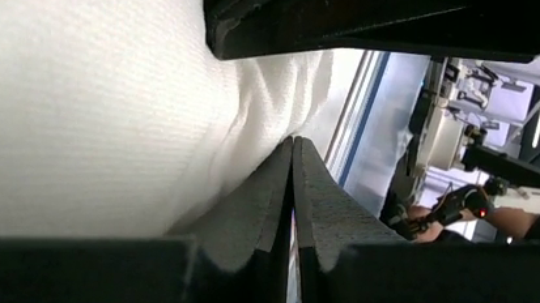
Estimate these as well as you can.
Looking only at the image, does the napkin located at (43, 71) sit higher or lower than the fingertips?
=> higher
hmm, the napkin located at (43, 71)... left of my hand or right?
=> left
